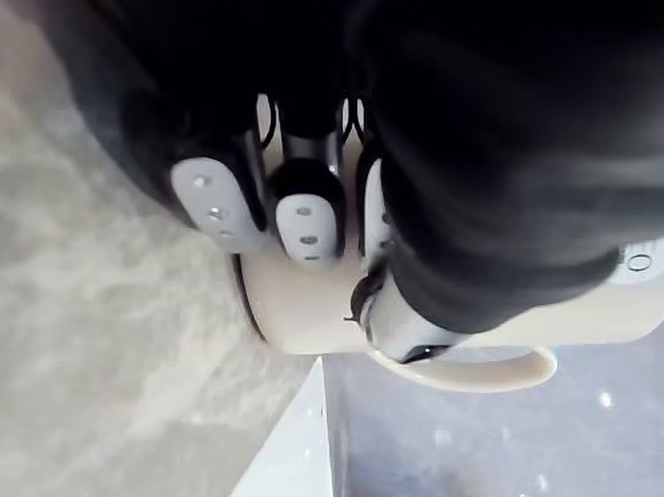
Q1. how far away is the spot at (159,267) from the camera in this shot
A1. Approximately 10.6cm.

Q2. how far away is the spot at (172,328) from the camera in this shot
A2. Approximately 11.3cm.

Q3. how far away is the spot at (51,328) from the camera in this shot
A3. Approximately 8.0cm.

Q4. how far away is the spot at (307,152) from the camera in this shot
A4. Approximately 10.0cm.

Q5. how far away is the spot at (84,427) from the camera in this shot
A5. Approximately 8.6cm.

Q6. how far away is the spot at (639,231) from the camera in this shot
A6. Approximately 6.4cm.

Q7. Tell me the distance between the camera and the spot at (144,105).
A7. Approximately 9.6cm.

